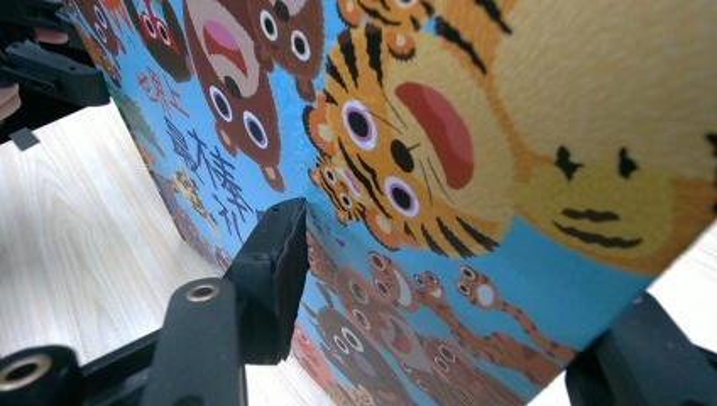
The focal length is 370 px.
Q1. Estimate the distance from the camera to the tiger cover @ (440, 153).
A1. 5.7 cm

Q2. closer to camera: the surface at (305, 146) or the surface at (202, 159)?
A2. The surface at (305, 146)

Q3. Next: the surface at (124, 127) or the surface at (530, 376), which is closer to the camera?
A3. The surface at (530, 376)

